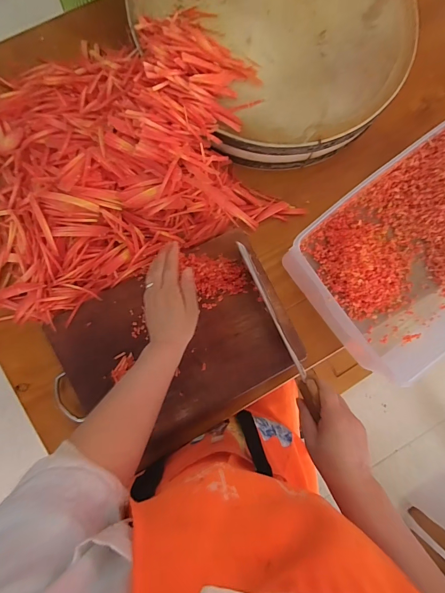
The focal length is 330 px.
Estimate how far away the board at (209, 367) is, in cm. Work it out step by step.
Edge pixels: (65, 409), (277, 298)
Physical size ≈ 35.3 cm
Size in the image = sqrt((277 - 65)^2 + (409 - 298)^2) = 239 px
Depth = focal length * physical size / size in the image = 330 * 35.3 / 239 = 48.7 cm
